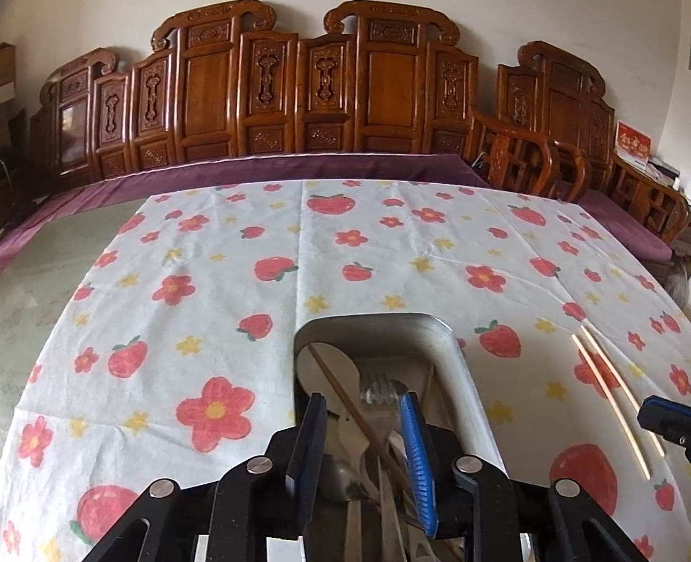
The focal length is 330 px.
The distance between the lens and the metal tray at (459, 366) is 8.8 inches.
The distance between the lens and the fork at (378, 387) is 9.4 inches.
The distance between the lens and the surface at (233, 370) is 10.7 inches.
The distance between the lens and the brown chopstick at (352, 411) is 8.1 inches.
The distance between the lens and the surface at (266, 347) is 11.6 inches.
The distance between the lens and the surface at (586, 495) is 1.9 inches.
